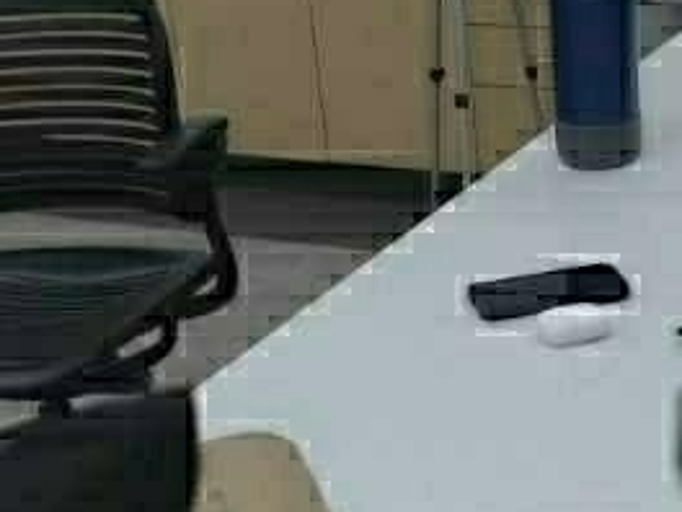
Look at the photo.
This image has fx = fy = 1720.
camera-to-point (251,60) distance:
4.3 m
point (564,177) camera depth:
1.7 m
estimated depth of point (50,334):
2.2 m
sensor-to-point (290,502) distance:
1.1 m
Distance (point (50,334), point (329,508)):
1.1 m
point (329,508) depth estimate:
1.1 m
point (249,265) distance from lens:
4.0 m
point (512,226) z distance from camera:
1.6 m
